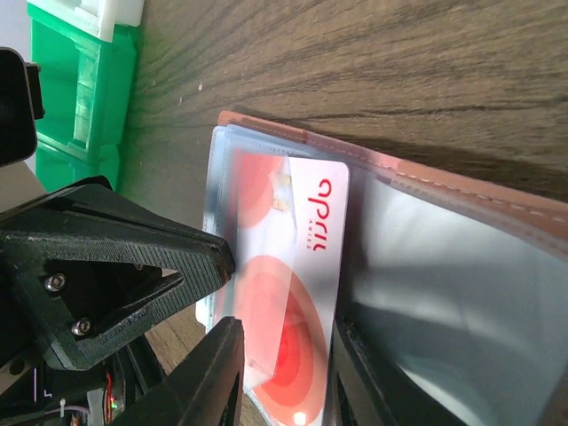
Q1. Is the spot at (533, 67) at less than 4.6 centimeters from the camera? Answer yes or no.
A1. No.

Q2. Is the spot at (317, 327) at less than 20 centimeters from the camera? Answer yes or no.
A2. Yes.

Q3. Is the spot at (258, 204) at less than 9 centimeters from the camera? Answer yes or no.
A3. No.

